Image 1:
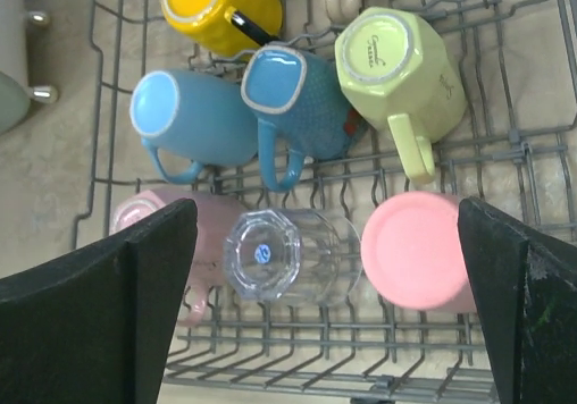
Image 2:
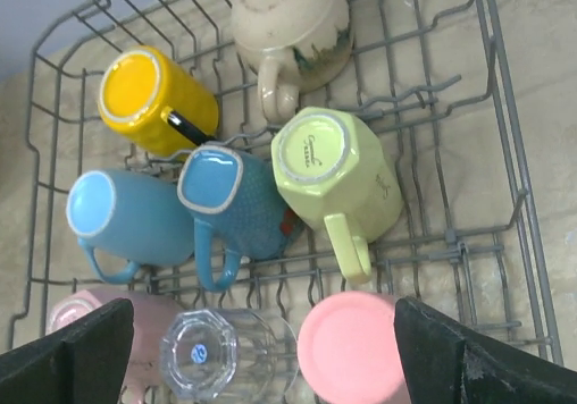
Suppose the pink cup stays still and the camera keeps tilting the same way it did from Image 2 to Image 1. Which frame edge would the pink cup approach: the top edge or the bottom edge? the top edge
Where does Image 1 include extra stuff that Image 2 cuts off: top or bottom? bottom
